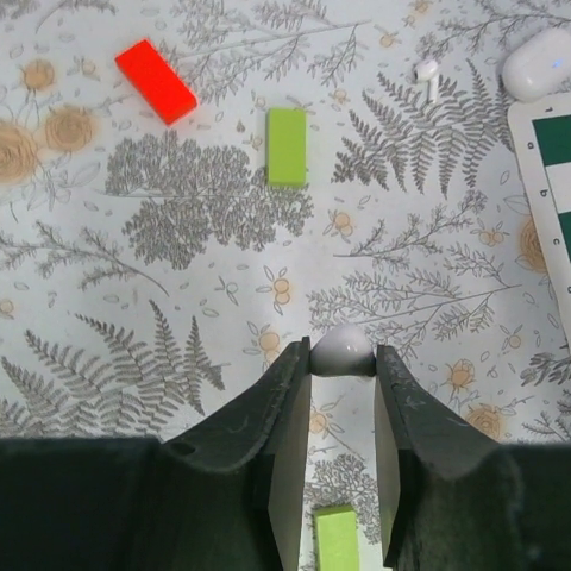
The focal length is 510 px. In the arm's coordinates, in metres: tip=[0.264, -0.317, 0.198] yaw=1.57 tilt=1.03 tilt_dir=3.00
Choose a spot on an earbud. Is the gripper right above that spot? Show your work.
Earbud: pixel (428, 68)
Where the gripper would land: (341, 355)
Error right in the image ~ 0.101 m
Error up in the image ~ 0.206 m
Image right, in the arm's axes = (cos(yaw), sin(yaw)) = (cos(1.57), sin(1.57)) = (0.001, 1.000)
Image up, in the arm's axes = (-sin(yaw), cos(yaw)) = (-1.000, 0.001)
Move = error right * image right + error up * image up = 0.101 * (0.001, 1.000) + 0.206 * (-1.000, 0.001) = (-0.206, 0.101) m
Goal = tip + move = (0.264, -0.317) + (-0.206, 0.101) = (0.058, -0.216) m
Length of the move = sqrt((-0.206)**2 + 0.101**2) = 0.229 m
Lined up (within 0.02 m)? 0.229 >= 0.02, so no
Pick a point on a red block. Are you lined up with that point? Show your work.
Red block: pixel (148, 70)
Where the gripper would land: (341, 355)
Error right in the image ~ -0.087 m
Error up in the image ~ 0.180 m
Image right, in the arm's axes = (cos(yaw), sin(yaw)) = (cos(1.57), sin(1.57)) = (0.001, 1.000)
Image up, in the arm's axes = (-sin(yaw), cos(yaw)) = (-1.000, 0.001)
Move = error right * image right + error up * image up = -0.087 * (0.001, 1.000) + 0.180 * (-1.000, 0.001) = (-0.180, -0.087) m
Goal = tip + move = (0.264, -0.317) + (-0.180, -0.087) = (0.084, -0.404) m
Length of the move = sqrt((-0.180)**2 + (-0.087)**2) = 0.200 m
Lined up (within 0.02 m)? 0.200 >= 0.02, so no
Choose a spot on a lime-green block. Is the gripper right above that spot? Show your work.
Lime-green block: pixel (288, 119)
Where the gripper would land: (341, 355)
Error right in the image ~ 0.002 m
Error up in the image ~ 0.156 m
Image right, in the arm's axes = (cos(yaw), sin(yaw)) = (cos(1.57), sin(1.57)) = (0.001, 1.000)
Image up, in the arm's axes = (-sin(yaw), cos(yaw)) = (-1.000, 0.001)
Move = error right * image right + error up * image up = 0.002 * (0.001, 1.000) + 0.156 * (-1.000, 0.001) = (-0.156, 0.002) m
Goal = tip + move = (0.264, -0.317) + (-0.156, 0.002) = (0.108, -0.315) m
Length of the move = sqrt((-0.156)**2 + 0.002**2) = 0.156 m
Lined up (within 0.02 m)? 0.156 >= 0.02, so no
